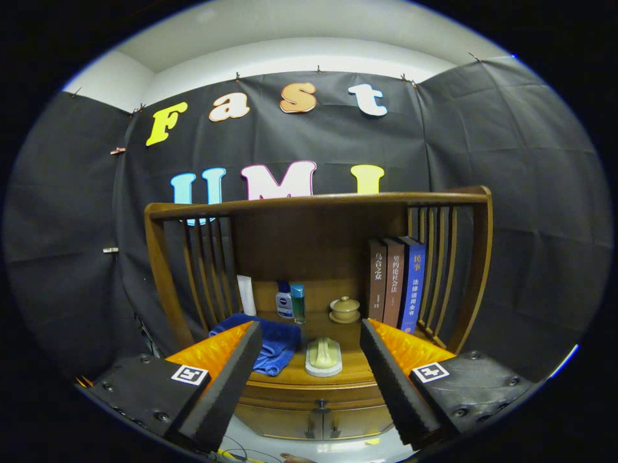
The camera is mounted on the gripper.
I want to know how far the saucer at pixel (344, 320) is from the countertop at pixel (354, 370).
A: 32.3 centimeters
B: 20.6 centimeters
B
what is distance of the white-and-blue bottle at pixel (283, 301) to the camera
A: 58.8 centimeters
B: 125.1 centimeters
A
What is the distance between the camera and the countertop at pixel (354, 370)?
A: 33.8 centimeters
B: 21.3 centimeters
A
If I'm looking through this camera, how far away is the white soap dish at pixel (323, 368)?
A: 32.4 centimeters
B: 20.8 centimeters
A
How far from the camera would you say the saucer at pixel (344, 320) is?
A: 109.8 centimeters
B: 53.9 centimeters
B
